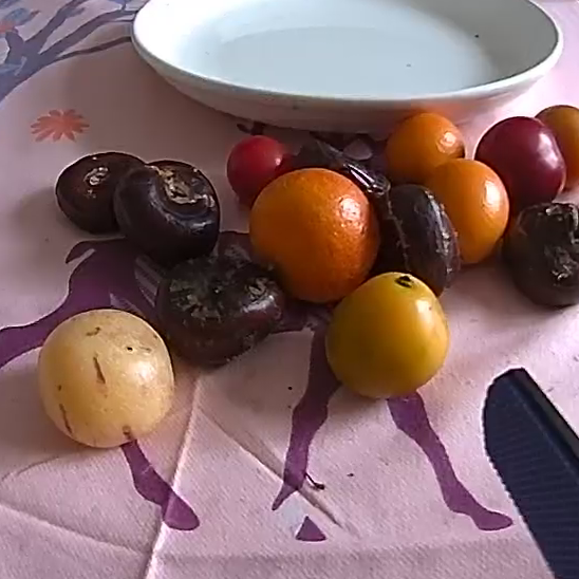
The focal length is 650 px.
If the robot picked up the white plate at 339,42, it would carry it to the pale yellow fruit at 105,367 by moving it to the left in the frame.
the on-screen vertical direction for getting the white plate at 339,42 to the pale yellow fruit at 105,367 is down
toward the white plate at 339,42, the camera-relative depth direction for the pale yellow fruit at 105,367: farther
